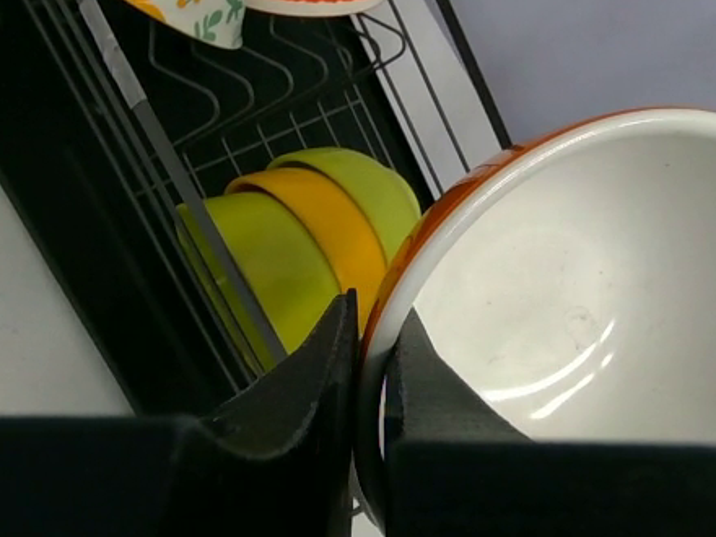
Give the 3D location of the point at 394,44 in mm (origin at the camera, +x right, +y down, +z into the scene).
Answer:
(28, -170, 475)

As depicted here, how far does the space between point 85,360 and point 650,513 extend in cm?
38.1

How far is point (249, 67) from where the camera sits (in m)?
0.361

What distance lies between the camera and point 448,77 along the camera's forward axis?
45.3 cm

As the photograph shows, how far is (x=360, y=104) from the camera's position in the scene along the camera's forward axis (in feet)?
1.575

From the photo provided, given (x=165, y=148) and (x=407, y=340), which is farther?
(x=165, y=148)

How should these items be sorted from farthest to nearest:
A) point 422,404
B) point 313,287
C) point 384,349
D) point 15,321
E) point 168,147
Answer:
point 15,321
point 313,287
point 168,147
point 384,349
point 422,404

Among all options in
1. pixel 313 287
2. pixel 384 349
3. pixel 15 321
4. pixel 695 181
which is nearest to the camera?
pixel 384 349

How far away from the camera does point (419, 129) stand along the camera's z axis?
0.493 m

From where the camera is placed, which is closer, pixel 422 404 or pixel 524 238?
pixel 422 404

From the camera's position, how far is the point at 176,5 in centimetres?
29.0

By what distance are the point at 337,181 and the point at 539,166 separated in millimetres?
215

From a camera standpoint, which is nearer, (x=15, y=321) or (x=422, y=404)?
(x=422, y=404)

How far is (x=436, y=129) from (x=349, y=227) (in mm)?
202

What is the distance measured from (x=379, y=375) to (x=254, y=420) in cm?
2.3

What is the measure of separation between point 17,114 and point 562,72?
19.24 inches

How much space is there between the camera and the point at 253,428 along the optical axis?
0.077m

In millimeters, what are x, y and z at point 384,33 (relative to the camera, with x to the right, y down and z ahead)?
(21, -179, 475)

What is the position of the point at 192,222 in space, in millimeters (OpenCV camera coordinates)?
(-75, -22, 297)

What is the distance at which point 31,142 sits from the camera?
33.9cm

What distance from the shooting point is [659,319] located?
16.9cm

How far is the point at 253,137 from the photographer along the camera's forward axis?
405 millimetres

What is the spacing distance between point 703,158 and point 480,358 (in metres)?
0.075
